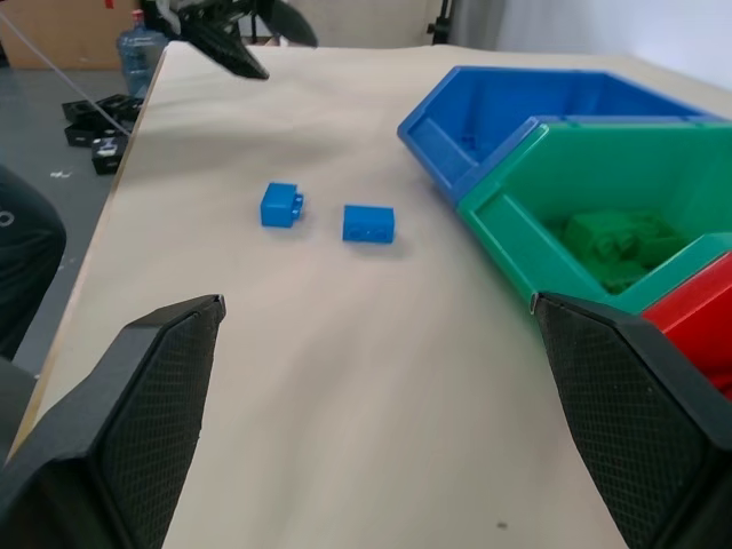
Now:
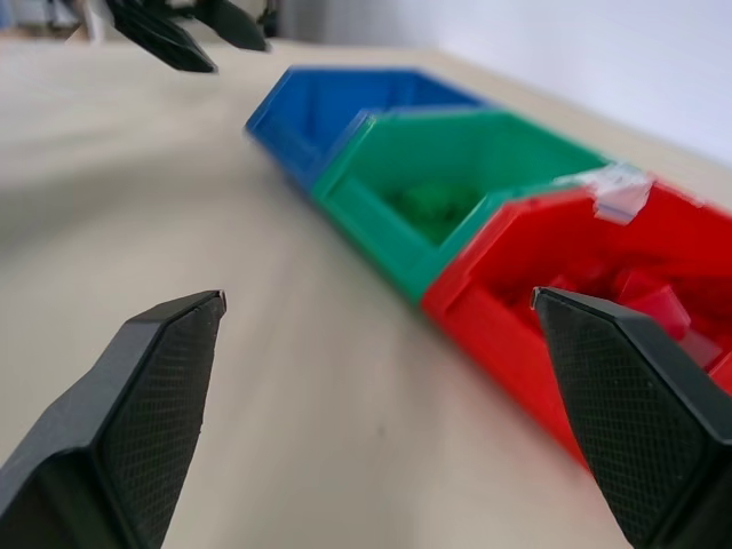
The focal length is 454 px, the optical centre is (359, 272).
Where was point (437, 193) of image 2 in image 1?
[616, 224]
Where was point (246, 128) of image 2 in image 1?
[398, 131]
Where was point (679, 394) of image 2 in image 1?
on the gripper
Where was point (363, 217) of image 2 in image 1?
[516, 244]
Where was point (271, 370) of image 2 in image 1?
[377, 410]
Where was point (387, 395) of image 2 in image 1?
[514, 477]
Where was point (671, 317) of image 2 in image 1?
out of view
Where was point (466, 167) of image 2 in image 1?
[659, 195]
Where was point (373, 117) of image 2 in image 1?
[545, 125]
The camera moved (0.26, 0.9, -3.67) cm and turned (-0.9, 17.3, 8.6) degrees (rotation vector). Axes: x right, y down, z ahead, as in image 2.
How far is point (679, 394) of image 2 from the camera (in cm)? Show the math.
Same point in image 1: it moves with the camera, so can't triangulate
Estimated depth ≈ 6.1 cm
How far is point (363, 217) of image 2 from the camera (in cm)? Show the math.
Same point in image 1: (516, 244)
Lens distortion: small
With the camera's turn undone = (516, 244) rotated by (0.9, -17.3, -8.6) degrees = (368, 226)
Shift in y = 226 − 217 = 9 px, too small to triangulate
Estimated depth ≈ 27.1 cm
